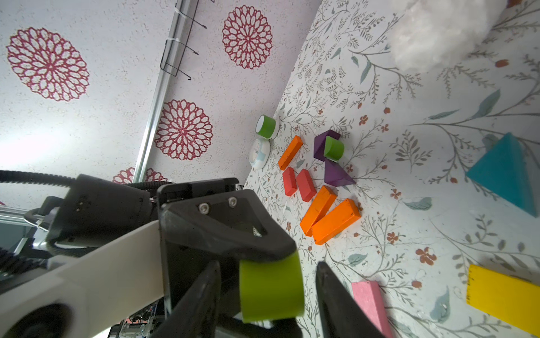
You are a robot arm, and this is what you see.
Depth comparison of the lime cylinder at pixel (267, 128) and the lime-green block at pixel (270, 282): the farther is the lime cylinder.
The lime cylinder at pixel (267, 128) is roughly 6.9 cm across.
